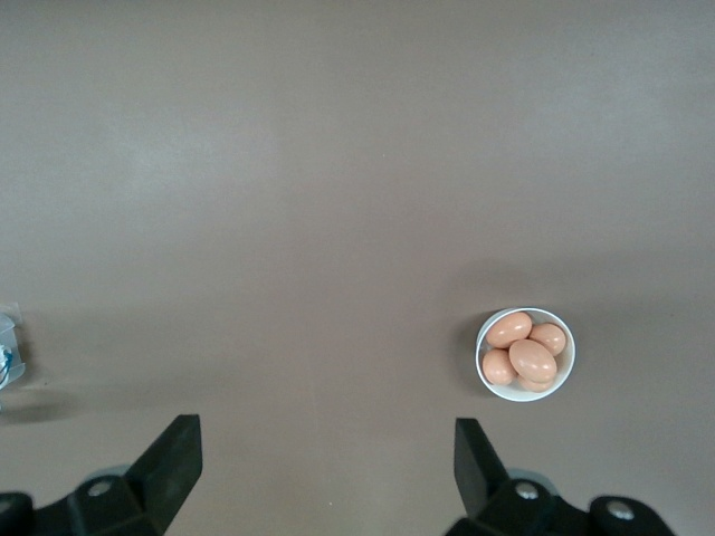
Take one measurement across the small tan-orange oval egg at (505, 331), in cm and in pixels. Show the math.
Actual size ~ 5.9 cm
Endpoints: (487, 341), (531, 319)
Apparent size = sqrt((531 - 487)**2 + (341 - 319)**2) = 49 px
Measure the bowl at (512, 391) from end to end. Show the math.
Actual size ~ 11.7 cm
Endpoints: (476, 354), (574, 354)
Apparent size = 574 - 476 = 98 px
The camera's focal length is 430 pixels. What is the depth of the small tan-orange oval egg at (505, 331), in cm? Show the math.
Distance = focal length * actual size / apparent size = 430 * 5.9 / 49 = 51.8 cm
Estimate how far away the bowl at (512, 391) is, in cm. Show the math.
Distance = focal length * actual size / apparent size = 430 * 11.7 / 98 = 51.3 cm
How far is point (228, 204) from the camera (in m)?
0.535
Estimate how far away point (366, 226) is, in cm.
53.6
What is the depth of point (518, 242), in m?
0.535
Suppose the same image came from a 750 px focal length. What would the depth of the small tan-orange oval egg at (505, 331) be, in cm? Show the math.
Distance = focal length * actual size / apparent size = 750 * 5.9 / 49 = 90.3 cm
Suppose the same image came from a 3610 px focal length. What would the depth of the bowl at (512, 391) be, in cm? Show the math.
Distance = focal length * actual size / apparent size = 3610 * 11.7 / 98 = 431.0 cm
